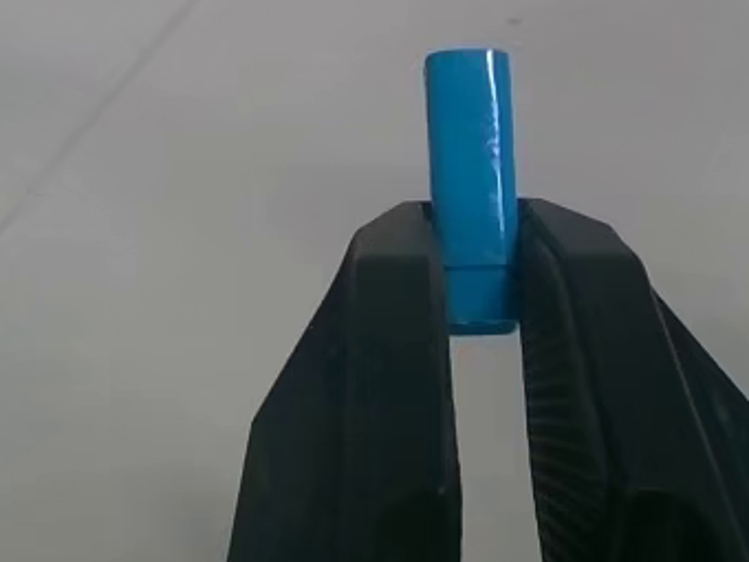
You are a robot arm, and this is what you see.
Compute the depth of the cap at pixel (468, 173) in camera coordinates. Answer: Roughly 9.7 centimeters from the viewpoint.
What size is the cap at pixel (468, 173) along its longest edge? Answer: I make the cap at pixel (468, 173) about 3.2 centimeters.
